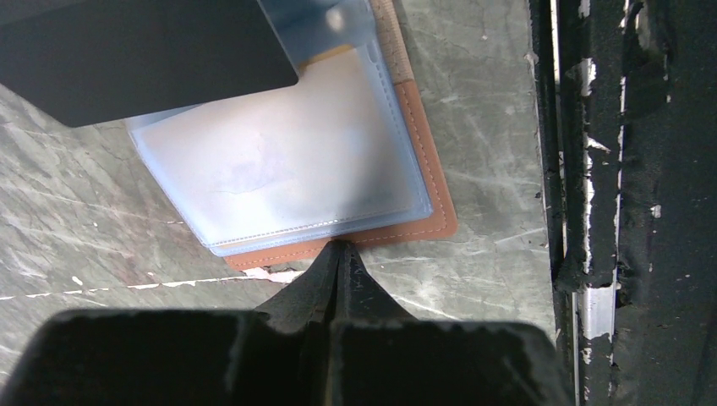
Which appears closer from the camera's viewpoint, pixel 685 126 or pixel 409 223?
pixel 685 126

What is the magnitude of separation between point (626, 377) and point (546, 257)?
0.076 meters

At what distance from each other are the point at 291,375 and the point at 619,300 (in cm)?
13.6

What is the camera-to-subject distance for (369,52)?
0.104 m

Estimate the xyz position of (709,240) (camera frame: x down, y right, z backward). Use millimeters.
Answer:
(11, 112, -115)

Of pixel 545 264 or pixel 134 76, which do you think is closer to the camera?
pixel 134 76

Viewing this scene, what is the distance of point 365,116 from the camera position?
113 millimetres

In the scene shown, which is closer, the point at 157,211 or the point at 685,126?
the point at 685,126

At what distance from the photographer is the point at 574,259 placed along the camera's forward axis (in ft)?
0.429

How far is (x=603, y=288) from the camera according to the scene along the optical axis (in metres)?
0.134

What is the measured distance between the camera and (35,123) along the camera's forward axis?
15.5 centimetres

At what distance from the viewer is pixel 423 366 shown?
0.102 ft

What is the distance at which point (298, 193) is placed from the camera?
131 millimetres

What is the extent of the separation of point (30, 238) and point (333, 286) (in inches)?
8.23

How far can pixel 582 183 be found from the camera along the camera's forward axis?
11.4cm

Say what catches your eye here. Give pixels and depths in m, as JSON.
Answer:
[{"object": "black rail", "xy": [592, 169], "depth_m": 0.111}, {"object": "flat pinkish-brown leather card holder", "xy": [427, 182], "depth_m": 0.124}]

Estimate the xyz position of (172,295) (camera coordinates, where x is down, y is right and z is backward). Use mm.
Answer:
(50, -104, -203)
